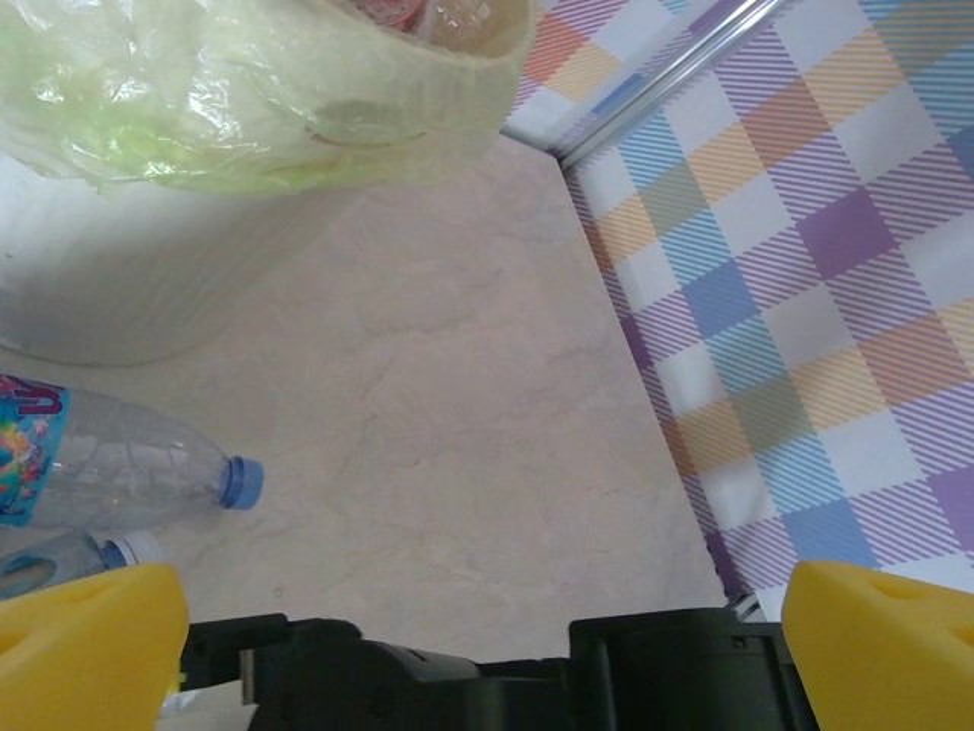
I'm aiming for the pale green liner at pixel (198, 107): left or right from here?
Left.
Measure the sideways offset of the blue-cap bottle at pixel (128, 463) from the jaws.
Left: 7.1 in.
Gripper-frame vertical error to the pale green liner at pixel (198, 107)?
Up: 2.5 in.
